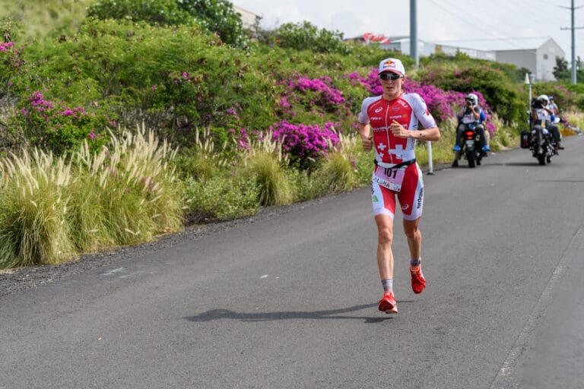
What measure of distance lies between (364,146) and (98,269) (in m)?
3.80

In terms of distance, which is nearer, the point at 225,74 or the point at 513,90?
the point at 225,74

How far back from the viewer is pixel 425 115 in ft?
23.4

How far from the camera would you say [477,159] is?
2273cm

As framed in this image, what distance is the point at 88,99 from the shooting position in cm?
1421

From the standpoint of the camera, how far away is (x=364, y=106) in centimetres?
732

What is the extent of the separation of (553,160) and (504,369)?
19.9m

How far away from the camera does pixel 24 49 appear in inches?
528

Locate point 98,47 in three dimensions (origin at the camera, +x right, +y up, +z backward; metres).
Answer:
(-3.58, 2.72, -15.47)

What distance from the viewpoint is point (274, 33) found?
50.7m

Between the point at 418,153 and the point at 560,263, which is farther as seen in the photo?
the point at 418,153

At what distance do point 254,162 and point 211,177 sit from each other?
0.93 meters

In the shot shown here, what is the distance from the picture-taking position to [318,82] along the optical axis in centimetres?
2220

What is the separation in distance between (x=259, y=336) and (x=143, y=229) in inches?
220

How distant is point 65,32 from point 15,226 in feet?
44.9

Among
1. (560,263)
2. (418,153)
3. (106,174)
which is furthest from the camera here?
(418,153)

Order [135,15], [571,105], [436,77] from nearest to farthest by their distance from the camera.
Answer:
[135,15]
[436,77]
[571,105]

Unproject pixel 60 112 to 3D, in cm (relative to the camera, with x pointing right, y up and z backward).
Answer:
(-350, 125, -1264)

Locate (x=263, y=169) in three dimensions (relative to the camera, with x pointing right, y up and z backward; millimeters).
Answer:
(-533, 476, -15641)

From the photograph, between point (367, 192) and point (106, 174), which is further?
point (367, 192)

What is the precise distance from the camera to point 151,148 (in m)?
13.0

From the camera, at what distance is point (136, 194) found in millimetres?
11938

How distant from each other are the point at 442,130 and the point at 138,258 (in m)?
20.1
